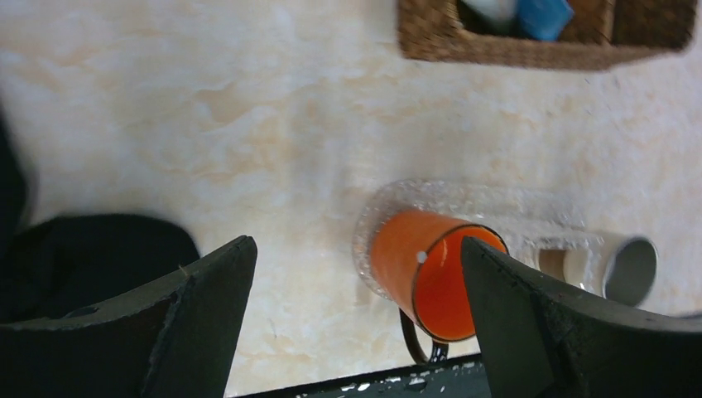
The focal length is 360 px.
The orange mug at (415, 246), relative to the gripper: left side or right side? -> Right.
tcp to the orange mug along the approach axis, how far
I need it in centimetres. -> 6.0cm.
